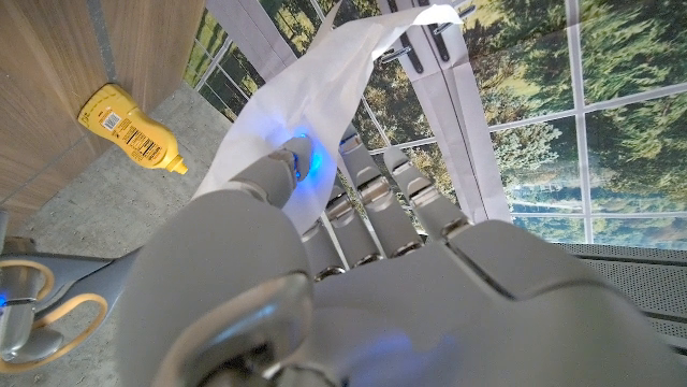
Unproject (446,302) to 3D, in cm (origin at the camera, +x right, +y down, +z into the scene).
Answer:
(2.6, 2.3, 5.7)

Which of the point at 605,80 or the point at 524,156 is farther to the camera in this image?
the point at 524,156

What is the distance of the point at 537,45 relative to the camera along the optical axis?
317 mm

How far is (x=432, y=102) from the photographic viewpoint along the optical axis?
1.494 ft

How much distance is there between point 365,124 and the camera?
1.919 ft

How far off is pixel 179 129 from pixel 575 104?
3.375 ft

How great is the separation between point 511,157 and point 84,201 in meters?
1.08

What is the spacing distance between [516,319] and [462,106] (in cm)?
45.6

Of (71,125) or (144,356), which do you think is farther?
(71,125)

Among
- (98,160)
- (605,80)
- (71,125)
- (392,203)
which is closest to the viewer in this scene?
(392,203)

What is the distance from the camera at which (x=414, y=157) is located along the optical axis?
570 millimetres

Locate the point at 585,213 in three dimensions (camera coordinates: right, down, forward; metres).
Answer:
(0.448, 0.024, 0.434)

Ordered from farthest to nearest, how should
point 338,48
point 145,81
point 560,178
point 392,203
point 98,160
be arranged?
point 98,160 > point 145,81 > point 560,178 > point 338,48 > point 392,203

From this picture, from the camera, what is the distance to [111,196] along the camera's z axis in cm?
72.0

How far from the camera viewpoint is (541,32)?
0.31m

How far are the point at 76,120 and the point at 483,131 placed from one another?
2.556 ft

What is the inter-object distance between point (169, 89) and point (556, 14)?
0.96m

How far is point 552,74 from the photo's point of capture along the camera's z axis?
332mm

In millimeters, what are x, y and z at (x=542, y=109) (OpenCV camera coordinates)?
(313, -126, 367)

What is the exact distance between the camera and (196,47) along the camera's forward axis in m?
0.69

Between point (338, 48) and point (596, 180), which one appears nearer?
point (338, 48)

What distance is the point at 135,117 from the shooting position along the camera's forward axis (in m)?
0.48

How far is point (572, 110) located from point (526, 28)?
0.439 feet
